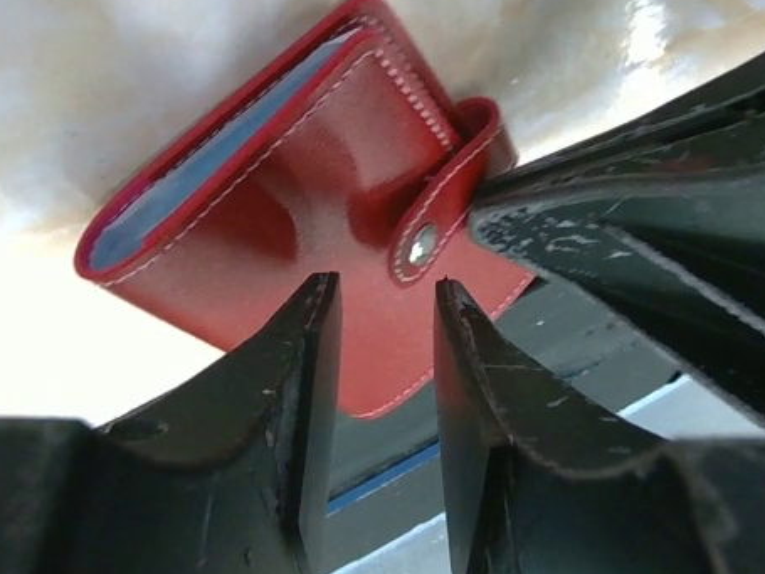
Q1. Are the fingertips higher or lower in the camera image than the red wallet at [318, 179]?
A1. lower

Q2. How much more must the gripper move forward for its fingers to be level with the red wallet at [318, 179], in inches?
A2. 0.7in

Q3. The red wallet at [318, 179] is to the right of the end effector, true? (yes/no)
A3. no

